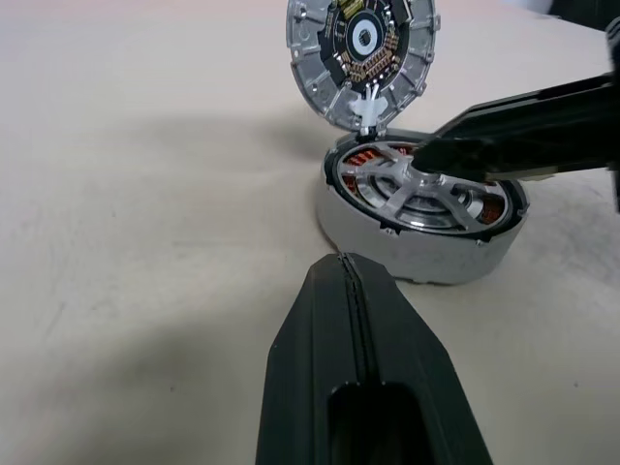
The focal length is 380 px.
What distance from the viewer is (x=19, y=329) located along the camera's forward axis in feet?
0.420

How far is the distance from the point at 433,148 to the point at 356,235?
4.9 cm

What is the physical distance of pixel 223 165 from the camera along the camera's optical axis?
0.216 m

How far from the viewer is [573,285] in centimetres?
17.0

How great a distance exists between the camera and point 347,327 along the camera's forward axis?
66mm

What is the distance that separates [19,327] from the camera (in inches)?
5.06

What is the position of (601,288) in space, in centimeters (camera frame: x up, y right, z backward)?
(-2.4, 13.2, -17.0)

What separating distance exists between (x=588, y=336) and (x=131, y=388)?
0.168 metres

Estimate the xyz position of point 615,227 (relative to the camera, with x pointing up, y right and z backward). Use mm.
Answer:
(4, 169, -208)

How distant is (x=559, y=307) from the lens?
15.9 centimetres

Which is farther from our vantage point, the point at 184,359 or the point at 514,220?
the point at 514,220

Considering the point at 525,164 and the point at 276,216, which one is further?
the point at 276,216

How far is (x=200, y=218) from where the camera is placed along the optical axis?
0.589 feet

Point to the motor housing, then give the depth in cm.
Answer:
(421, 248), 14.9 cm

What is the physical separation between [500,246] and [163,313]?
0.132 meters

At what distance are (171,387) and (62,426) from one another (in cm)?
3.0

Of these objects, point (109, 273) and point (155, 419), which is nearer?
point (155, 419)

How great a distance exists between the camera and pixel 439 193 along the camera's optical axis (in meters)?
0.165
